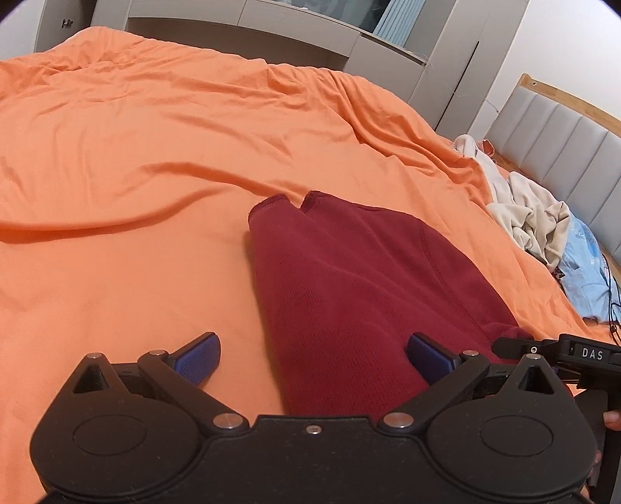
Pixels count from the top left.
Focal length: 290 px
Question: does the spot at 384,178 sit closer to the lens than the spot at 436,245 does
Write 1 for yes and 0 for no.
Answer: 0

Question: The spot at 168,105 is how far from the camera (millimeters)?
Answer: Along the camera's viewing axis, the spot at 168,105 is 481 mm out.

Question: is the spot at 213,154 further away than 800 mm from cam
Write 1 for yes and 0 for no.
Answer: 0

Question: Now determine: the spot at 79,382 or the spot at 269,395, which is farther from the camera?
Answer: Of the spot at 79,382 and the spot at 269,395, the camera is farther from the spot at 269,395.

Question: I want to know how far the spot at 213,154 is from the spot at 436,245. [millimeters]
Answer: The spot at 213,154 and the spot at 436,245 sit about 309 mm from each other.

